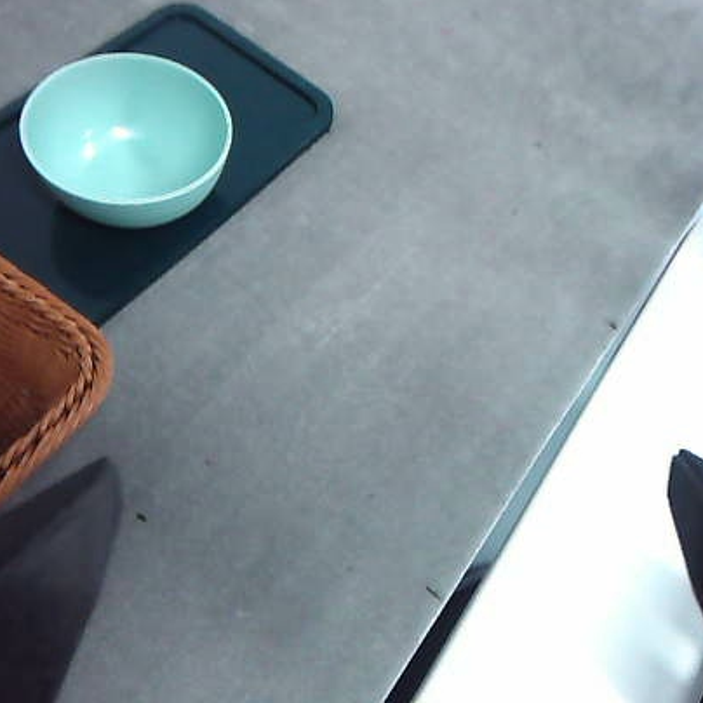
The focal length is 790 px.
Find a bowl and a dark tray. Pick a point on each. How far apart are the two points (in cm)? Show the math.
Bowl: at (127, 133), depth ≈ 53.8 cm
Dark tray: at (96, 267), depth ≈ 48.6 cm
Offset in the image plane ≈ 9.2 cm
Depth offset = 53.8 - 48.6 = 5.2 cm
Straight-line distance = √(offset in the image plane² + depth offset²) = √(9.2² + 5.2²) = 10.6 cm
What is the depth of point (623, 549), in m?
0.453
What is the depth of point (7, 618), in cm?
9.3
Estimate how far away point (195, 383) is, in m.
0.460
